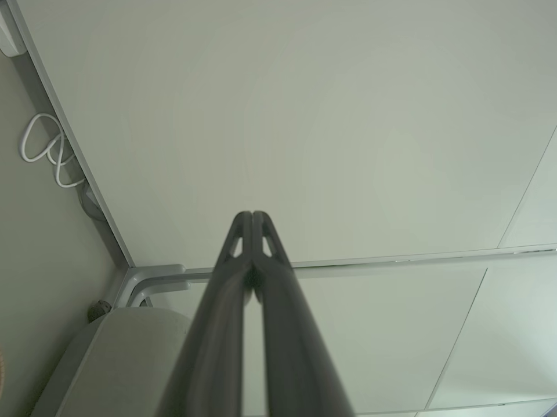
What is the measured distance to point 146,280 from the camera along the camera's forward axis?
0.944m

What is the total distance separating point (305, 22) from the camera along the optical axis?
545 mm

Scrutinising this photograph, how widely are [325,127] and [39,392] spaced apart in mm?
878

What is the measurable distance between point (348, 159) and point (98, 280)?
2.646ft

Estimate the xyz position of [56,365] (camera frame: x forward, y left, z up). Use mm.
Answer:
(630, 528, -378)

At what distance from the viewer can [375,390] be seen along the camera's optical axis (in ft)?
4.533

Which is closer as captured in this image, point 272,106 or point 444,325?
point 272,106

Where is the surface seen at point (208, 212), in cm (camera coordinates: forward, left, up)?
(79.2, 19.9, -1.1)

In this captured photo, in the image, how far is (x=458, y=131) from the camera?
27.20 inches

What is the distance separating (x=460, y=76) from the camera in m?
0.619

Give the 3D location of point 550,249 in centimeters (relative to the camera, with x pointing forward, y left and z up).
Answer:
(90.8, -85.4, -13.0)

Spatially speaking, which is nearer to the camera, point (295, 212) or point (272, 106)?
point (272, 106)

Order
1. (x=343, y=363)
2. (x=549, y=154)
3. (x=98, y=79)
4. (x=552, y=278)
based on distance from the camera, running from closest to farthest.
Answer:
(x=98, y=79)
(x=549, y=154)
(x=552, y=278)
(x=343, y=363)

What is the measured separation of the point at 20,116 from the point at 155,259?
52.3 centimetres

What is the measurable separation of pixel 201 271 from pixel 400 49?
0.820m

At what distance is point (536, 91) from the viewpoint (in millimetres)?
642

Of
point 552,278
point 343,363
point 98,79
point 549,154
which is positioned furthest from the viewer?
point 343,363

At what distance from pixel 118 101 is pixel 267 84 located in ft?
1.112

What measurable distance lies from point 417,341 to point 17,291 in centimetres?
130.7

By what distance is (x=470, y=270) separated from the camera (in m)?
0.939

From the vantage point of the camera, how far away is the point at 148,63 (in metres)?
0.564

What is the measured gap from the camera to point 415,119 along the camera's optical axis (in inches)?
26.39

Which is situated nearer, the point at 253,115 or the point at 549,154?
the point at 253,115
